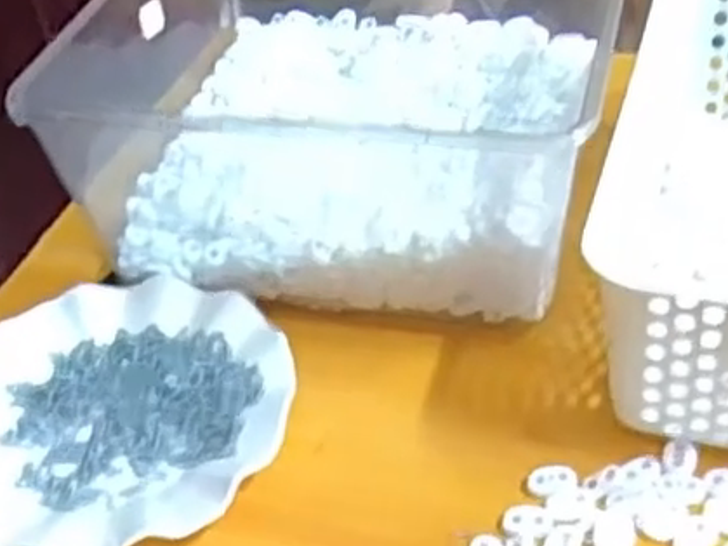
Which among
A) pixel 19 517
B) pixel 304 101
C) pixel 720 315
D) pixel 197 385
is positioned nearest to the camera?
pixel 720 315

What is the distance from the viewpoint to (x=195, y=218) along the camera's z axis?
0.647 m

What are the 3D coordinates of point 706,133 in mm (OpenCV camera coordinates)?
(213, -87, 701)

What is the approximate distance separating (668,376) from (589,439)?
0.197 feet

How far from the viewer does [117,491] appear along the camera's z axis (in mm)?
550

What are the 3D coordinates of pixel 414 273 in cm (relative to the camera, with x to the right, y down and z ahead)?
(2.7, 0.0, 59.4)

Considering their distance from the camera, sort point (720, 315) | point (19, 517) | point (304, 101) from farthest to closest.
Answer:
point (304, 101), point (19, 517), point (720, 315)

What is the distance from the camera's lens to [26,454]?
575 millimetres

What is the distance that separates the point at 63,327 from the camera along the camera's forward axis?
62.7cm

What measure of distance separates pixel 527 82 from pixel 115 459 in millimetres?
354

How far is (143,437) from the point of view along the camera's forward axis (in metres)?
0.573

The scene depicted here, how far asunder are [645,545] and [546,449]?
71mm

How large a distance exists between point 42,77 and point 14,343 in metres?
0.146

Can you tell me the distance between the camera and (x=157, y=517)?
0.512 meters

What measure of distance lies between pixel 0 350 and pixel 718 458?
1.242ft

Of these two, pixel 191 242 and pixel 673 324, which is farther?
pixel 191 242

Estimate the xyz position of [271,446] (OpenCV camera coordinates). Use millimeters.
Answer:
(-44, 83, 541)

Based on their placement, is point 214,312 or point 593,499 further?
point 214,312

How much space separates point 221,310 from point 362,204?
0.097 meters

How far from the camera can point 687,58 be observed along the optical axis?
70.5cm

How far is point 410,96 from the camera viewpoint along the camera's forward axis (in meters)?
0.748

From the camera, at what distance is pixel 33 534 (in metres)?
0.519

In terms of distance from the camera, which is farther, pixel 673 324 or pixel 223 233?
pixel 223 233
